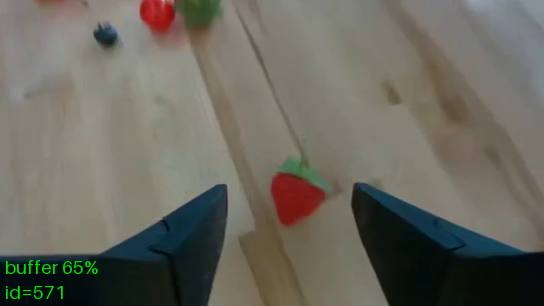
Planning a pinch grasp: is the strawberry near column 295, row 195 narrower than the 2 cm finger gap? No.
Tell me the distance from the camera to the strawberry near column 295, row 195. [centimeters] 16.8 cm.
